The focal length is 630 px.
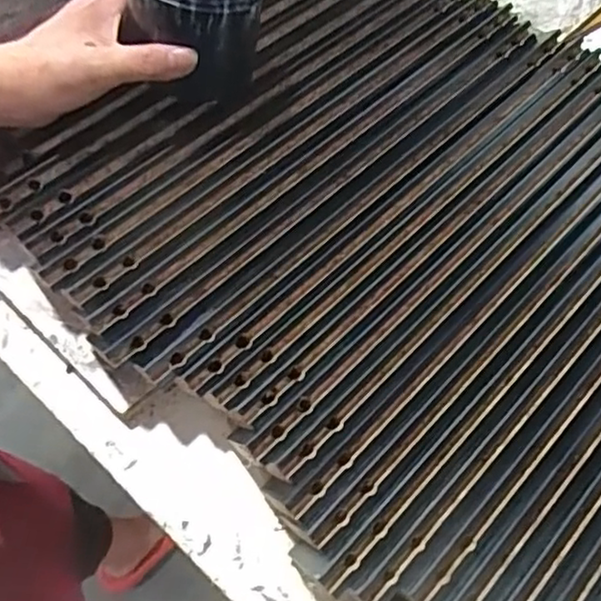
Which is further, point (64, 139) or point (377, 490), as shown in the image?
point (64, 139)

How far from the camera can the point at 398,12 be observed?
1.625 ft

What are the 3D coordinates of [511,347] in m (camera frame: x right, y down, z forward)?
(0.123, 0.027, 0.354)

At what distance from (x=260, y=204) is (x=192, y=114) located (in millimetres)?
90

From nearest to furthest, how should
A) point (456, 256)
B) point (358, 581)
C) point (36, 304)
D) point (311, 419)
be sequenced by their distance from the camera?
point (358, 581) < point (311, 419) < point (456, 256) < point (36, 304)

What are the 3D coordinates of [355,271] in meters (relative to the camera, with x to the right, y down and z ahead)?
(0.034, -0.018, 0.388)

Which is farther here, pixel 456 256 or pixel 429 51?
pixel 429 51

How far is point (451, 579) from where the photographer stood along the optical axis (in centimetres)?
29.9

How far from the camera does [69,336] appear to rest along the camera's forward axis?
1.367 ft

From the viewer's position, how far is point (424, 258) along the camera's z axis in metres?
0.389

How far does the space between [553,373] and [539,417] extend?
0.029 metres

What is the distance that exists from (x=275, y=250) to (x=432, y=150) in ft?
0.431

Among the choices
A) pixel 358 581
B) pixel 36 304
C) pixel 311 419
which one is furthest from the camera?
pixel 36 304

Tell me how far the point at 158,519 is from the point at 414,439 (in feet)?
0.500

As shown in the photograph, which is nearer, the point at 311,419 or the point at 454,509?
the point at 454,509

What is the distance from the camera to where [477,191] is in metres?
0.409

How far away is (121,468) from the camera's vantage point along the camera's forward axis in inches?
15.26

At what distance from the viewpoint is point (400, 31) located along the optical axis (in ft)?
1.589

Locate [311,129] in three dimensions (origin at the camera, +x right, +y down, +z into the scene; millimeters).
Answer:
(9, -118, 437)

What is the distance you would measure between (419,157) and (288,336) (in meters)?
0.157

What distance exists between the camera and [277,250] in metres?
0.398

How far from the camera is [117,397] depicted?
1.303 ft

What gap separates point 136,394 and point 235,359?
0.238 ft
